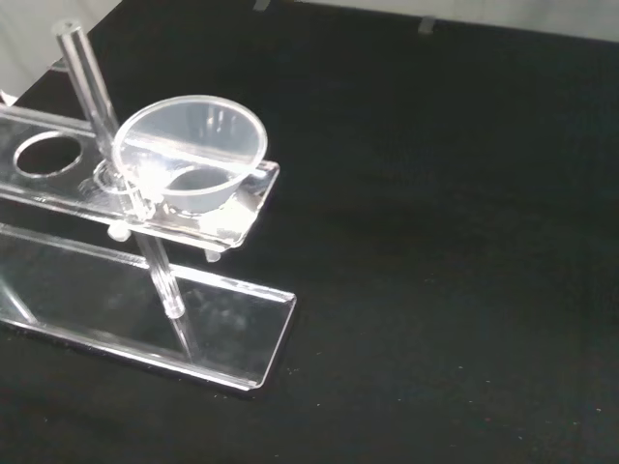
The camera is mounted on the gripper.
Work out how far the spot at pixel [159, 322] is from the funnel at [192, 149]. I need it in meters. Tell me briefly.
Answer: Estimated: 0.194 m.
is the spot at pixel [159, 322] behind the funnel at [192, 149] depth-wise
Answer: yes
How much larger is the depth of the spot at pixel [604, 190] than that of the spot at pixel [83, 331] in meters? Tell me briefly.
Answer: Looks like 0.090 m.
